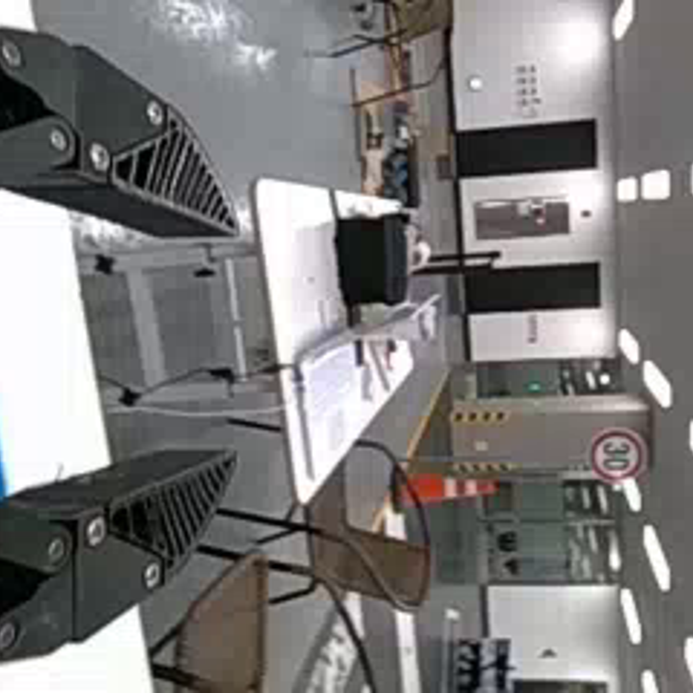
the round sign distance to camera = 5.16 metres
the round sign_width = 0.45 metres
